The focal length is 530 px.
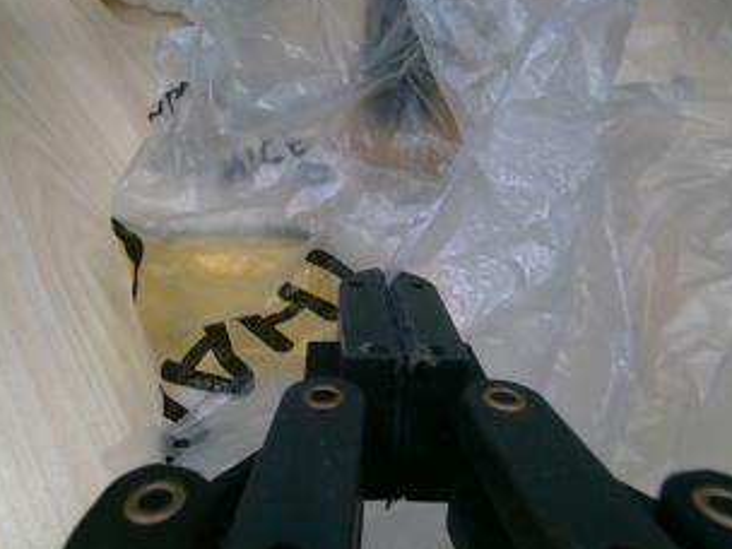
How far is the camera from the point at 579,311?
217 mm

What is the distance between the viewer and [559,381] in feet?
0.664

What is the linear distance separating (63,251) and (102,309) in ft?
0.123

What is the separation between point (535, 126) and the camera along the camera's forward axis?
19.8 centimetres

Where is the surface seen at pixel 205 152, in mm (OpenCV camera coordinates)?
(-72, -55, 230)

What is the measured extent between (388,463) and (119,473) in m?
0.128

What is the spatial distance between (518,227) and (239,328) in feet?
0.358

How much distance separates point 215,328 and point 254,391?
29 mm

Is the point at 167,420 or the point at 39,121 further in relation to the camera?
the point at 39,121

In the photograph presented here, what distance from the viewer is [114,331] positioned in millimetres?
196

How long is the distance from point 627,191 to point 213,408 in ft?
0.751

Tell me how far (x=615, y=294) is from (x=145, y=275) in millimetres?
193

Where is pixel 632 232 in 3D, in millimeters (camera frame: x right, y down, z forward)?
(126, -20, 258)

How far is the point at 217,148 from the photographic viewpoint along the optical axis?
229mm

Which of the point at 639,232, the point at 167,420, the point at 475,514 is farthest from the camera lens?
the point at 639,232

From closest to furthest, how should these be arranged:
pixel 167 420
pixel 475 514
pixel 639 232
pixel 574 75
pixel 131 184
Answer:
pixel 475 514 → pixel 167 420 → pixel 574 75 → pixel 131 184 → pixel 639 232

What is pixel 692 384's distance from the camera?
218 millimetres

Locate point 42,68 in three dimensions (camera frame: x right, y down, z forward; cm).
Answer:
(-18.9, -12.0, 29.1)

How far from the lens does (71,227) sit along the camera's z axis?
22.4 cm

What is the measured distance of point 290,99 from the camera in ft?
0.744

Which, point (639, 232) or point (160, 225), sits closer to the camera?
point (160, 225)

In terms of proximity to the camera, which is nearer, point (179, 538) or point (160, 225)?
point (179, 538)

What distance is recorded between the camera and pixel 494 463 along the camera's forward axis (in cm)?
6.1
